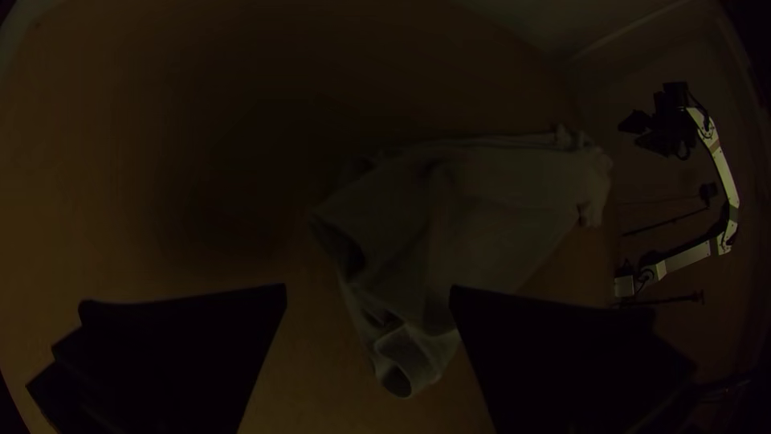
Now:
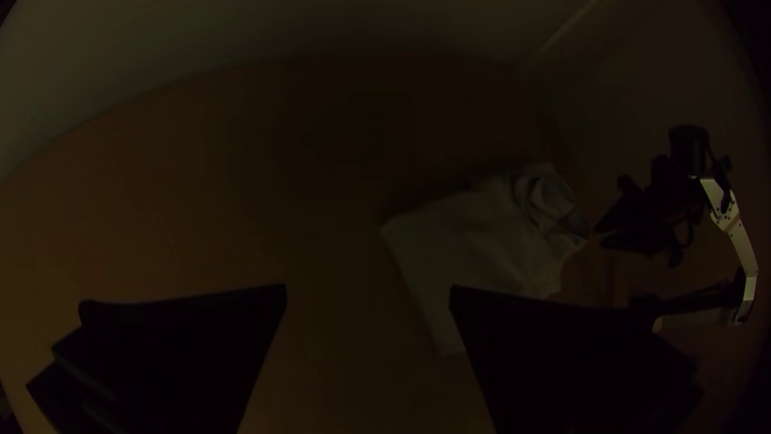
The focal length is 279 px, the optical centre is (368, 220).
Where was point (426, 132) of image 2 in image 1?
[529, 86]
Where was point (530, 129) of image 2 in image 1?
[575, 114]
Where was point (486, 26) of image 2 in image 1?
[555, 27]
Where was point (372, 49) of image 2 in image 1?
[483, 16]
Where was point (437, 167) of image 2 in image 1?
[539, 111]
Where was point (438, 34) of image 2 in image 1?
[525, 22]
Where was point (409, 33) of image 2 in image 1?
[510, 14]
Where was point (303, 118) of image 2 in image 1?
[466, 41]
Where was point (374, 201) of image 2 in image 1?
[517, 114]
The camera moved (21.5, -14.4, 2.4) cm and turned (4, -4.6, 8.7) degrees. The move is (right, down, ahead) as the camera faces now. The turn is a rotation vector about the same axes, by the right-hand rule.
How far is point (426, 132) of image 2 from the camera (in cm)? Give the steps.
Match in image 1: (529, 86)
Lens distortion: too large to triangulate
Estimated depth ~ 39.1 cm
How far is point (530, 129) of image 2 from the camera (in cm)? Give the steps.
Match in image 1: (575, 114)
Lens distortion: too large to triangulate
Estimated depth ~ 54.6 cm
